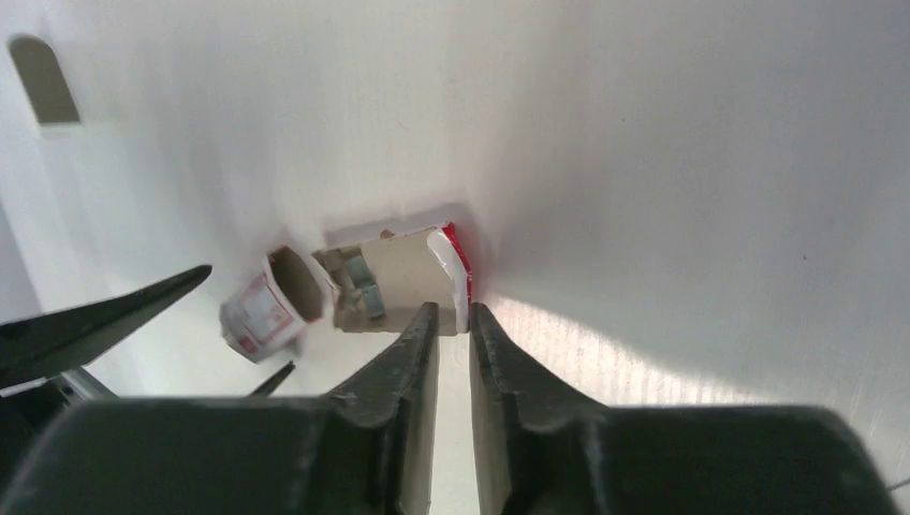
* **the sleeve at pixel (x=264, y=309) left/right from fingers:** left: 9.1 cm
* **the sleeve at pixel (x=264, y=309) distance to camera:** 22.1 cm
